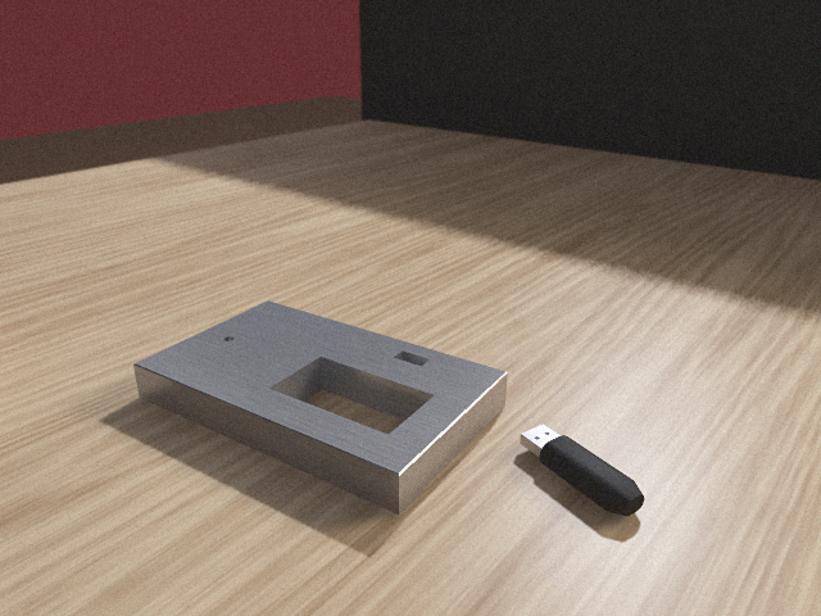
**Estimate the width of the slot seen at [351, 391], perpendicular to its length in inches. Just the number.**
1.3

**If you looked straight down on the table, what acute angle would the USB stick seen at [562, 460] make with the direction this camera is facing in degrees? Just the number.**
34

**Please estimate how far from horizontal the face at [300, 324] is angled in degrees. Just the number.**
0

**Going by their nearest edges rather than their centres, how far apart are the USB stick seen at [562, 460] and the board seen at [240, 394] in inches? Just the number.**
0.7

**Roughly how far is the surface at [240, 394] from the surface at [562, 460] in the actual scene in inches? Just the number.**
4.9

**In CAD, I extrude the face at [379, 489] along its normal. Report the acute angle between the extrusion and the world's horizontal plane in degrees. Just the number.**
0

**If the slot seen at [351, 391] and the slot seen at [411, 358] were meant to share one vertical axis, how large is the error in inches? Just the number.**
1.4

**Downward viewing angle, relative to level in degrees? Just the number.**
24

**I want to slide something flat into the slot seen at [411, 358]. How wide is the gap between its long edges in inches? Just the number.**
0.3

